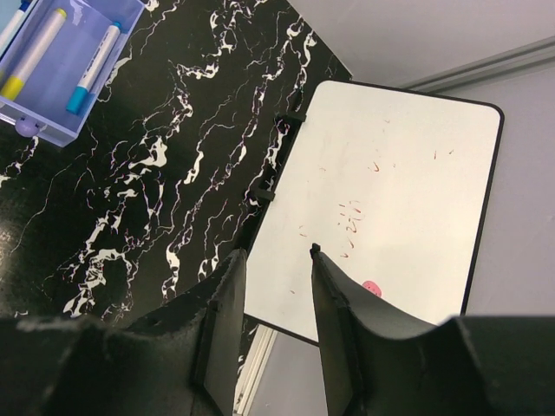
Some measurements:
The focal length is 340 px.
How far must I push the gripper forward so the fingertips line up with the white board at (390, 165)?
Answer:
approximately 11.8 inches
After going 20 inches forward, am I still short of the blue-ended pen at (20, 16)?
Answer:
nope
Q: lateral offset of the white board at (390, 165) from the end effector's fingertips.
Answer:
right: 6.6 inches
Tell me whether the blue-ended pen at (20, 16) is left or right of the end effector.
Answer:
left
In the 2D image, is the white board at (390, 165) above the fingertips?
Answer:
yep
